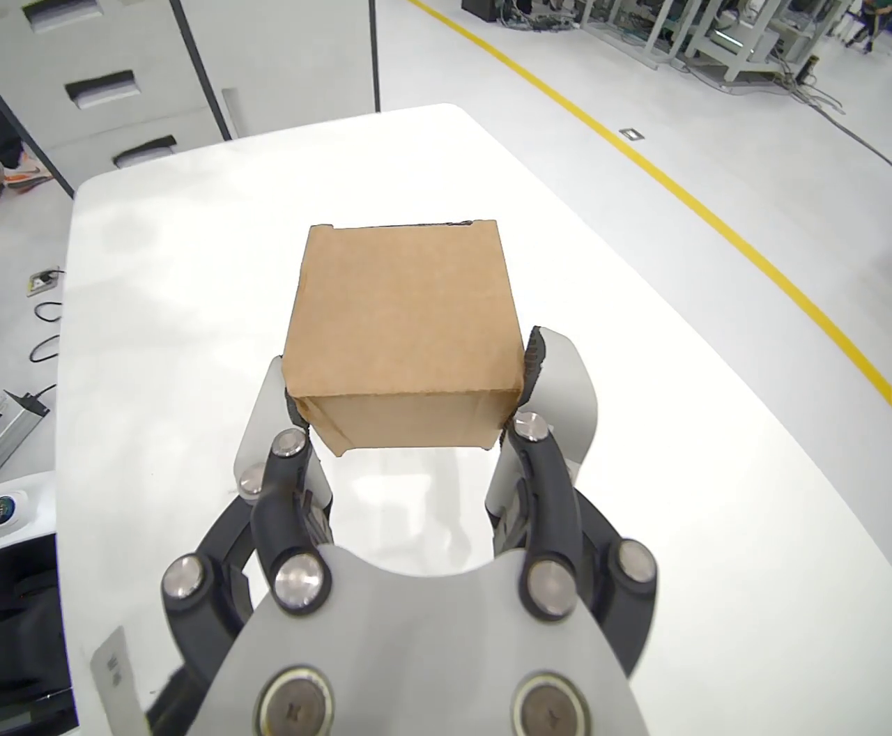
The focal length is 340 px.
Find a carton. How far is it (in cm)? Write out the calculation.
Pixel: (404, 327)
Endpoints: (285, 342), (521, 334)
Span in pixels = √((521 − 285)² + (342 − 334)²) = 236 px
Real span ≈ 7.3 cm
Distance from the camera = focal length × real span / span in pixels = 340 × 7.3 / 236 = 10.5 cm
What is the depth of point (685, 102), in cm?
217.5
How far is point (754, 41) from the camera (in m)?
2.118
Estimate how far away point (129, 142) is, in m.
0.662
